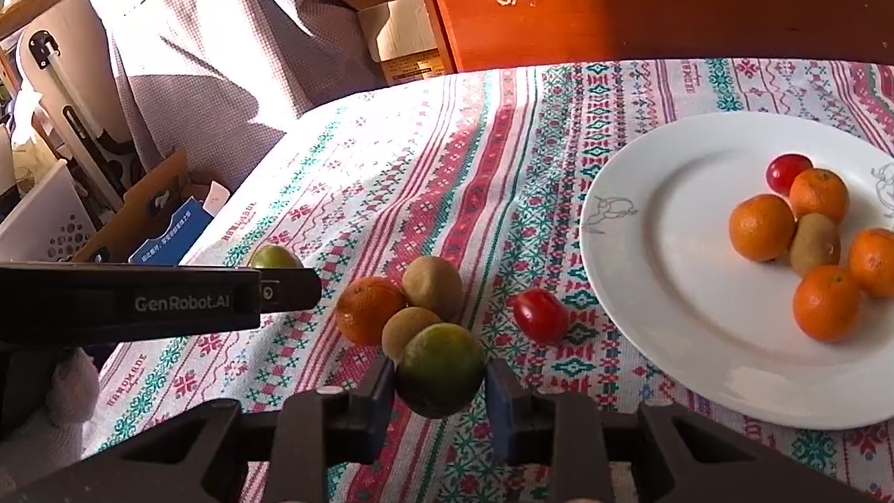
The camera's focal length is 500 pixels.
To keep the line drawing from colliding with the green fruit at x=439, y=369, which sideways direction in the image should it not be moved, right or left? left
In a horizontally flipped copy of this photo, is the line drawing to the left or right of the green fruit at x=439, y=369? left
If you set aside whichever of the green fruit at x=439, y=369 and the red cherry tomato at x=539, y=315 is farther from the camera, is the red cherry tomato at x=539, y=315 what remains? no
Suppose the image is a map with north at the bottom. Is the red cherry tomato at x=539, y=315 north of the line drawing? yes
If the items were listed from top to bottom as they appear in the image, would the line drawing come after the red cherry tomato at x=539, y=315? no
